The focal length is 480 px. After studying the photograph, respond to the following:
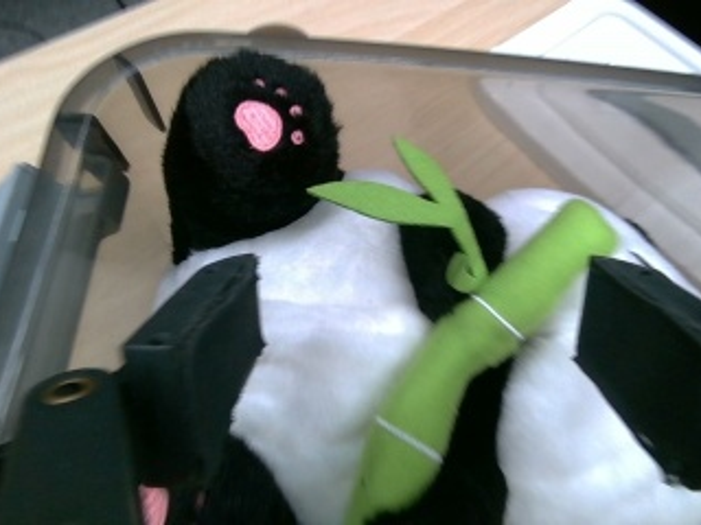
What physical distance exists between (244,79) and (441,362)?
9.2 cm

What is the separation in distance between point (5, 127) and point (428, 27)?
27.4cm

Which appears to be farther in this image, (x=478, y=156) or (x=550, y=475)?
(x=478, y=156)

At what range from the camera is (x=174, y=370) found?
6.5cm

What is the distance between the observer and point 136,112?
14.1 centimetres

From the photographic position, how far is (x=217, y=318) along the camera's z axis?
76mm

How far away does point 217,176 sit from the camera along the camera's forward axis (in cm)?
13.1

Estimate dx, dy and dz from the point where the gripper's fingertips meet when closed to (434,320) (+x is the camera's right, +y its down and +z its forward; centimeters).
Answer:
(0.7, 0.9, 1.8)

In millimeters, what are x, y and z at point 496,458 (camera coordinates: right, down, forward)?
(43, 58, 137)

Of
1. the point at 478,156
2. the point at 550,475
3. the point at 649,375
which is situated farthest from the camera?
the point at 478,156

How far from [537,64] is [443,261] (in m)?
0.075

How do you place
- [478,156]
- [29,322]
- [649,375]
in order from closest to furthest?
1. [649,375]
2. [29,322]
3. [478,156]

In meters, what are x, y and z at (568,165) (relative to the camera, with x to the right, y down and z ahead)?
(0.140, -0.063, 0.297)

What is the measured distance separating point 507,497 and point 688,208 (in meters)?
0.252

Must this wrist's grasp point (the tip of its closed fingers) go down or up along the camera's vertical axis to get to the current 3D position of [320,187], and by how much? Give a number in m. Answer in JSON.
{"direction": "up", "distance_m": 0.026}

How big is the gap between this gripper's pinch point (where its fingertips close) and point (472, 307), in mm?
22

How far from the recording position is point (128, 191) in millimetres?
147

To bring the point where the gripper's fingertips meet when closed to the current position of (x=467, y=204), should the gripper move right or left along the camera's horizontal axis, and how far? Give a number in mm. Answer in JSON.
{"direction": "right", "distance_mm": 21}

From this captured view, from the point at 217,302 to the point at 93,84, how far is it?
0.090 meters

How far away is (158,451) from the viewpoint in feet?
0.223

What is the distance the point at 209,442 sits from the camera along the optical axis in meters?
0.072

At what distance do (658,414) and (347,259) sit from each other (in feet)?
0.278

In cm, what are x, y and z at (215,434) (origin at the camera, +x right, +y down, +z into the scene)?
(-2.1, 2.7, 7.4)

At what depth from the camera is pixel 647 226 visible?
282mm

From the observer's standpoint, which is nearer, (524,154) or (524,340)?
(524,340)

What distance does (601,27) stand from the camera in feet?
1.128

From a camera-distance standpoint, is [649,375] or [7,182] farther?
[7,182]
